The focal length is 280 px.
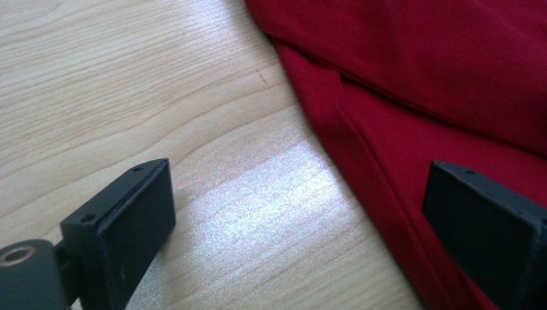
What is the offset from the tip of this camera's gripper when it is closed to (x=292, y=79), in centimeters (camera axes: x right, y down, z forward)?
(-0.1, -4.2, 1.3)

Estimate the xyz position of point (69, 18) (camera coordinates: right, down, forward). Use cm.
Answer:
(-11.0, -7.3, 15.0)

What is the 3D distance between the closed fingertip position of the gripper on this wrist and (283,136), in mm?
16

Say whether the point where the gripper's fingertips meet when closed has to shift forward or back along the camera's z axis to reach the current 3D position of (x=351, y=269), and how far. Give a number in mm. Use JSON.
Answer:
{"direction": "back", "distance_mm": 22}

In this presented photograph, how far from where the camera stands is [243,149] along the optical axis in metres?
0.112

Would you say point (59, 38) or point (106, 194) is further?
point (59, 38)

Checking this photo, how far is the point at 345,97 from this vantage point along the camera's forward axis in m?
0.111

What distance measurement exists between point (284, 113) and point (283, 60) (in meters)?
0.029

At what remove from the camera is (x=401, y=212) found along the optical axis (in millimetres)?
85

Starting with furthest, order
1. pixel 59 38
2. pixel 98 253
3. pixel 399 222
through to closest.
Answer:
pixel 59 38 → pixel 399 222 → pixel 98 253

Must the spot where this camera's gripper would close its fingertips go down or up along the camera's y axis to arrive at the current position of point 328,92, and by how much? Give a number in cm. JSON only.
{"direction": "up", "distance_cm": 3.2}

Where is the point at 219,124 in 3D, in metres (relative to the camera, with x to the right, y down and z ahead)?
(-0.022, -0.013, 0.118)

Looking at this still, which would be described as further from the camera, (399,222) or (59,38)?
(59,38)

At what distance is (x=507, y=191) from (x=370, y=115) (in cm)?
5.0

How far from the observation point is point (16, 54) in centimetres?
13.7

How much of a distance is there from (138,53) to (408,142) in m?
0.129

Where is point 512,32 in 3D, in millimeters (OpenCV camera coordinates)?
(92, -47, 107)

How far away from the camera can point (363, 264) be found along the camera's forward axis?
0.304ft

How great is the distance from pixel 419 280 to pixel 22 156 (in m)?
0.148

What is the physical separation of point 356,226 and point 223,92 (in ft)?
0.259

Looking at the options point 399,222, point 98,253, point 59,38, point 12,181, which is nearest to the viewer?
point 98,253

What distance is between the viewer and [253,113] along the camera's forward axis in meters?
0.120

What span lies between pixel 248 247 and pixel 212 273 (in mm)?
14

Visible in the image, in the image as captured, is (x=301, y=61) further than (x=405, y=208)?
Yes

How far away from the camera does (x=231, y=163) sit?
10.9 cm

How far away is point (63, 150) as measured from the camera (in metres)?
0.111

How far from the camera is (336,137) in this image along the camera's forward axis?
0.329ft
